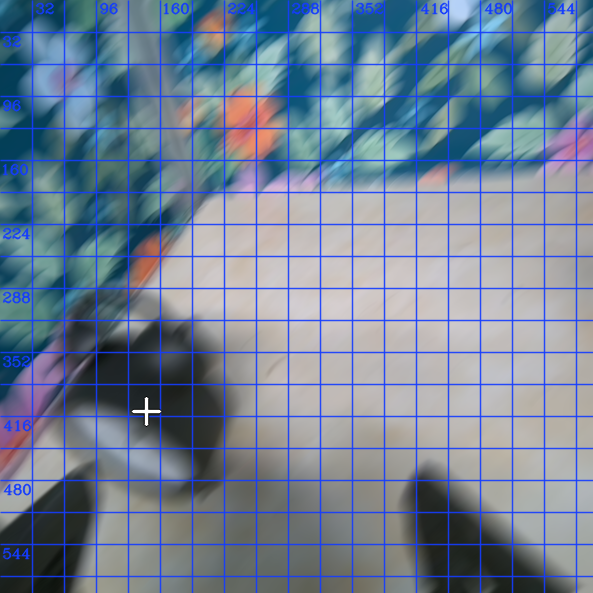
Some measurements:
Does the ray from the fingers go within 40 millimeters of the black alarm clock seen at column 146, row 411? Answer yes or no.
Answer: no
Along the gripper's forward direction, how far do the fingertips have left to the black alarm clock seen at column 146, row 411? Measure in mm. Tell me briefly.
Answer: About 52 millimeters along the axis.
